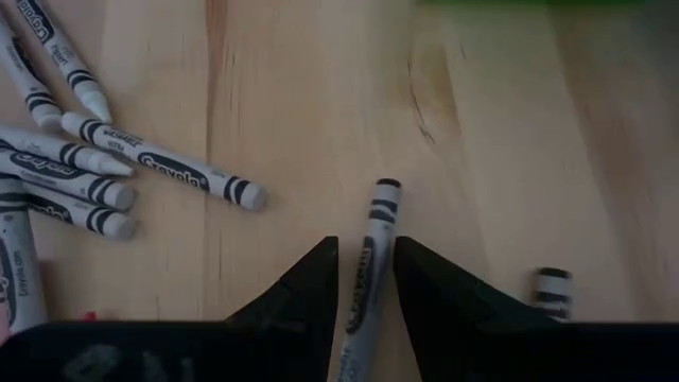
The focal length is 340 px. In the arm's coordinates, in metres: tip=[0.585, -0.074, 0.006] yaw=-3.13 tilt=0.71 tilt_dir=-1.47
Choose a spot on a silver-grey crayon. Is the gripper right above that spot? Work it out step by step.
Silver-grey crayon: pixel (365, 264)
Going straight down, the gripper lands at: (373, 253)
Offset right in the picture ≈ -0.003 m
Offset up in the picture ≈ -0.005 m
Picture right, in the arm's axes = (cos(yaw), sin(yaw)) = (cos(-3.13), sin(-3.13)) = (-1.000, -0.012)
Picture up, in the arm's axes = (-sin(yaw), cos(yaw)) = (0.012, -1.000)
Move = offset right * picture right + offset up * picture up = -0.003 * (-1.000, -0.012) + (-0.005) * (0.012, -1.000) = (0.003, 0.005) m
Target = tip + move = (0.585, -0.074) + (0.003, 0.005) = (0.588, -0.069) m
Distance to move = sqrt(0.003^2 + 0.005^2) = 0.006 m
Lined up (within 0.02 m)? 0.006 < 0.02, so yes
